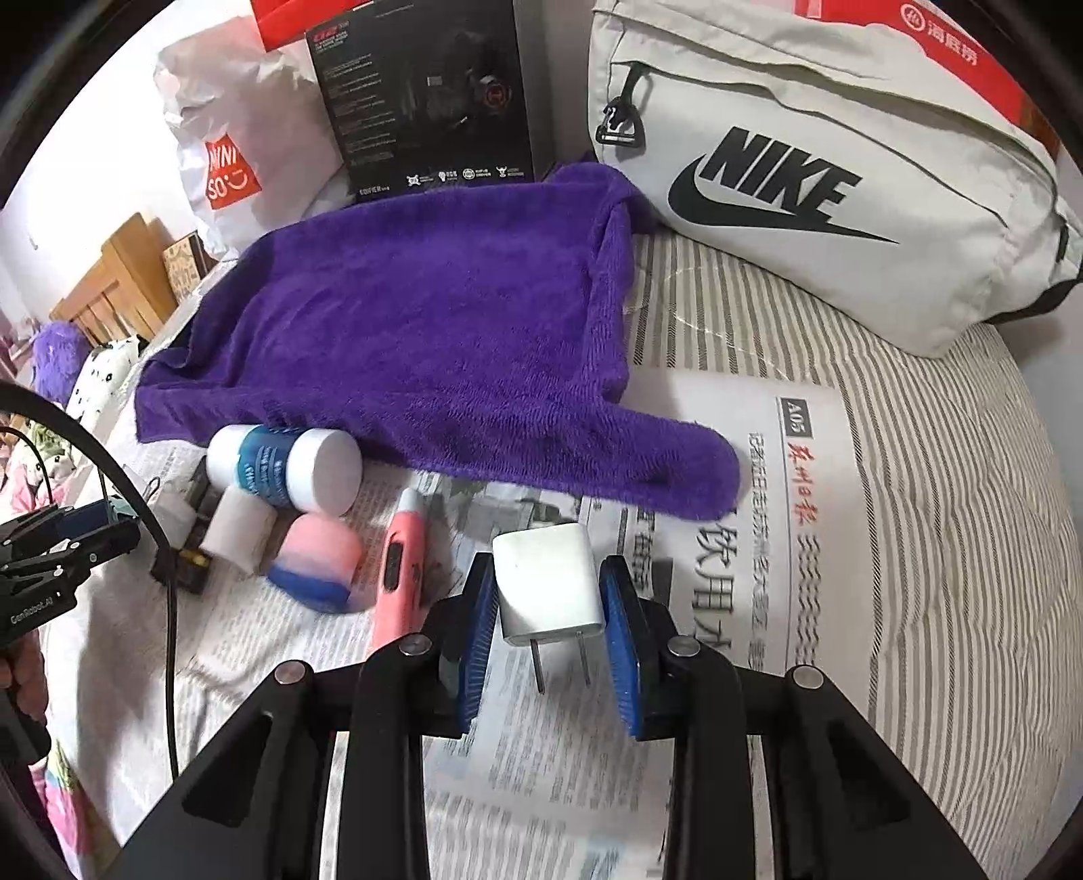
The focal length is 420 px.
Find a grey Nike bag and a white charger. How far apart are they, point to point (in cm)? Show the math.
Grey Nike bag: pixel (825, 154), depth ≈ 14.4 cm
White charger: pixel (547, 575), depth ≈ 10.4 cm
Difference in the image plane ≈ 25.0 cm
Depth difference = 14.4 - 10.4 = 4.0 cm
Straight-line distance = √(difference in the image plane² + depth difference²) = √(25.0² + 4.0²) = 25.3 cm
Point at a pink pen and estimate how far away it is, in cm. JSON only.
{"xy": [404, 545], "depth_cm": 13.9}
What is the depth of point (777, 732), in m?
0.06
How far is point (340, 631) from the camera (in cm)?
13.6
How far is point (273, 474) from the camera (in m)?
0.14
